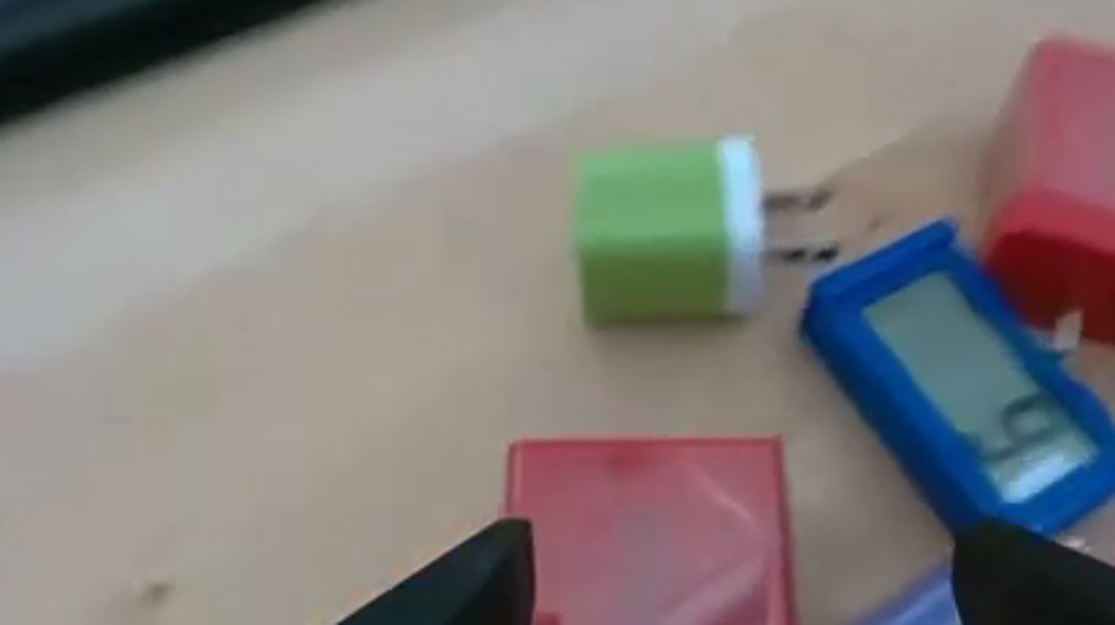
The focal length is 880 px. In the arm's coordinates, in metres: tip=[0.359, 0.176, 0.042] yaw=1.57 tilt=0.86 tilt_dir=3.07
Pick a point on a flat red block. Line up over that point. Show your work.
Flat red block: at (653, 615)
Where the gripper would land: (716, 598)
Error right in the picture ≈ -0.010 m
Error up in the picture ≈ -0.003 m
Picture right, in the arm's axes = (cos(yaw), sin(yaw)) = (cos(1.57), sin(1.57)) = (0.001, 1.000)
Picture up, in the arm's axes = (-sin(yaw), cos(yaw)) = (-1.000, 0.001)
Move = error right × picture right + error up × picture up = -0.010 × (0.001, 1.000) + (-0.003) × (-1.000, 0.001) = (0.003, -0.010) m
New position = tip + move = (0.359, 0.176) + (0.003, -0.010) = (0.362, 0.166) m
Length of the move = √(0.003² + (-0.010)²) = 0.010 m
Already lined up (within 0.02 m)? 0.010 < 0.02, so yes
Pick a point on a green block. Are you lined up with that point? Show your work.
Green block: at (667, 239)
Where the gripper would land: (716, 598)
Error right in the picture ≈ -0.008 m
Error up in the picture ≈ 0.066 m
Picture right, in the arm's axes = (cos(yaw), sin(yaw)) = (cos(1.57), sin(1.57)) = (0.001, 1.000)
Picture up, in the arm's axes = (-sin(yaw), cos(yaw)) = (-1.000, 0.001)
Move = error right × picture right + error up × picture up = -0.008 × (0.001, 1.000) + 0.066 × (-1.000, 0.001) = (-0.066, -0.008) m
New position = tip + move = (0.359, 0.176) + (-0.066, -0.008) = (0.293, 0.168) m
Length of the move = √((-0.066)² + (-0.008)²) = 0.066 m
Lined up (within 0.02 m)? 0.066 ≥ 0.02, so no
